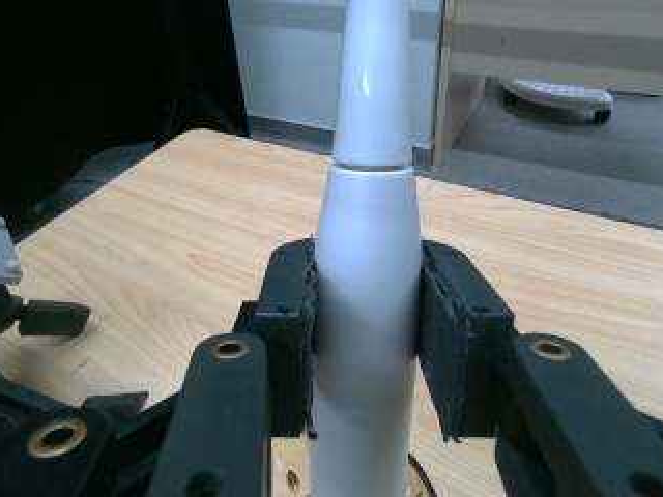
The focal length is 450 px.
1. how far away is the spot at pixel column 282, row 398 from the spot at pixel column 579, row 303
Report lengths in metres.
It comes to 0.290 metres.
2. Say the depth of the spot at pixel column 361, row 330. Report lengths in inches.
It's about 3.6 inches away.
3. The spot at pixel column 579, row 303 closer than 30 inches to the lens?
Yes.
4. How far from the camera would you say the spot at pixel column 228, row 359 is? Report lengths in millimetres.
Somewhere near 68 millimetres.
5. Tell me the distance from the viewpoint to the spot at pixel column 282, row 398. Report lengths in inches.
I'd estimate 3.1 inches.
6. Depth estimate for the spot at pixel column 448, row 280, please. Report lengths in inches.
3.4 inches.
